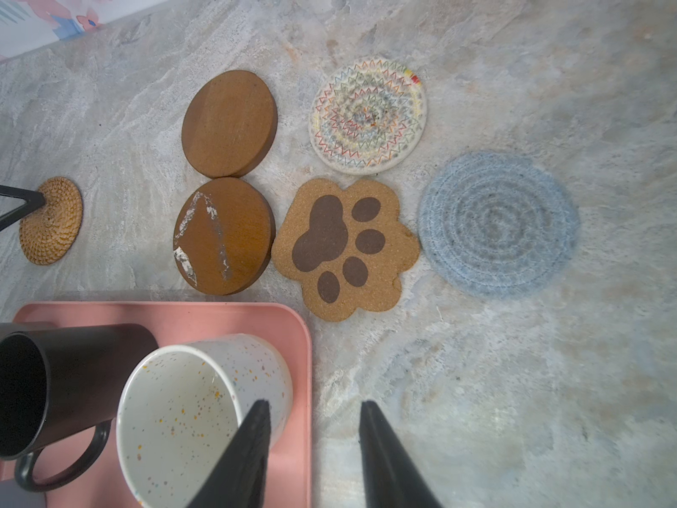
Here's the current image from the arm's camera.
depth of the spot at pixel (604,194)	0.218 meters
closest to lens, the spot at pixel (355,171) or the spot at pixel (152,393)	the spot at pixel (152,393)
distance from camera to the spot at pixel (562,395)	0.206 meters
camera-nearest of the spot at pixel (547,158) and the spot at pixel (36,276)	the spot at pixel (547,158)
the spot at pixel (530,408) depth value	0.209 meters
the spot at pixel (530,408) ↔ the spot at pixel (562,395) distance	0.022 meters
line length the spot at pixel (547,158) to the spot at pixel (36,276)	0.554 meters
